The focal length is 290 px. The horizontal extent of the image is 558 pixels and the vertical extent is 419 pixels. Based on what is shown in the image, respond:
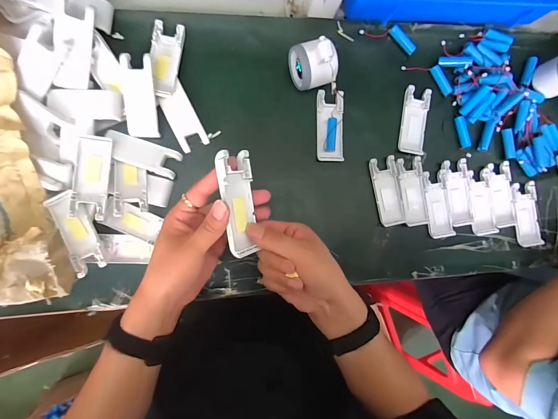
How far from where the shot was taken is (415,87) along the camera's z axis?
45.2 cm

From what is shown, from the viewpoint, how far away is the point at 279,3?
43.2 cm

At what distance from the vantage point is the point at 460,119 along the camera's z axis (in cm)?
45.8

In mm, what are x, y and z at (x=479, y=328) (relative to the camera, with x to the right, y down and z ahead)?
(437, 258, 623)

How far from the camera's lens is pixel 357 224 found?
0.44 meters

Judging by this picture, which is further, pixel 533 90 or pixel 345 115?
pixel 533 90

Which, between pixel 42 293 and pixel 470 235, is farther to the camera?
pixel 470 235

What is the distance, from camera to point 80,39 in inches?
13.89

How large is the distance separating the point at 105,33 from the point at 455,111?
0.53 m

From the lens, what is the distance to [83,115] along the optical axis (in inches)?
14.69

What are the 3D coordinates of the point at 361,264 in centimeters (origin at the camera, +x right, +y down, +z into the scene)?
(12.7, 8.4, 43.9)

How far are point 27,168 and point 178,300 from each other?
253 mm

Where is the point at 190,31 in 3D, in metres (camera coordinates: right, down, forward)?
(-0.125, -0.251, 0.405)

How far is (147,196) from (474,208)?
50.3 cm

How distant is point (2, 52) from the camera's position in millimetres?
330

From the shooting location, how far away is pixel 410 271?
1.492 ft

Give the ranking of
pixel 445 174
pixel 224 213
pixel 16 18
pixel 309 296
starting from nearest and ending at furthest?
pixel 224 213
pixel 309 296
pixel 16 18
pixel 445 174

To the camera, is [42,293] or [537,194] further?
[537,194]

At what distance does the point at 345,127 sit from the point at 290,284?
26.2 cm

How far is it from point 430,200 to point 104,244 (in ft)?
1.60

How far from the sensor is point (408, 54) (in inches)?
18.00

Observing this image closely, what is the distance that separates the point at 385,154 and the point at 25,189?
19.45 inches

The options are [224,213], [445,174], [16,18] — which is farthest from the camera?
[445,174]
